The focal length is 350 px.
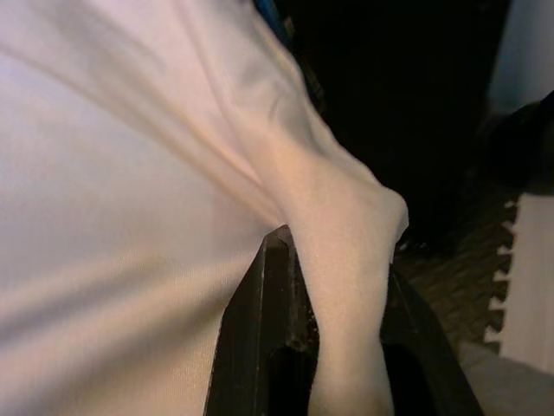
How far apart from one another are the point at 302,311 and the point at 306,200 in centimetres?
2.2

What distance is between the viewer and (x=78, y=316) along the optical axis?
8.0cm

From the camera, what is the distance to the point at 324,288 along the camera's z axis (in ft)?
0.212

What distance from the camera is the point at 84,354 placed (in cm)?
7.7

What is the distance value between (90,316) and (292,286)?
5.0 centimetres

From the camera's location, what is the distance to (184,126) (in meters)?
0.112

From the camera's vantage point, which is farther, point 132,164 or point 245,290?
point 132,164

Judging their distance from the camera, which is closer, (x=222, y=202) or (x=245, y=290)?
(x=245, y=290)

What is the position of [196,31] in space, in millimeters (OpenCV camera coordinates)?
(-26, -56, 113)

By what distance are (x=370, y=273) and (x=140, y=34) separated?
0.111 meters

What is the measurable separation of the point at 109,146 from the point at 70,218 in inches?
1.04

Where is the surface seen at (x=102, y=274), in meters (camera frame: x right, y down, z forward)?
(-0.042, 0.017, 0.085)

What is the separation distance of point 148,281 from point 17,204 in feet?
0.127

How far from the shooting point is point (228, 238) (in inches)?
3.90

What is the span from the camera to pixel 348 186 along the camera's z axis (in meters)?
0.071

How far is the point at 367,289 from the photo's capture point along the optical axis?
0.220ft

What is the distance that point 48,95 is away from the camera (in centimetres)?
11.0

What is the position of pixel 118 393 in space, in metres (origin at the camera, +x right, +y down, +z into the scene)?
(-0.035, 0.042, 0.077)

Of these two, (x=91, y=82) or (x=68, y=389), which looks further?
(x=91, y=82)

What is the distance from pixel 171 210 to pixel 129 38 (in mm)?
66

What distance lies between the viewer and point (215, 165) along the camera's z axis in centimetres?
10.7
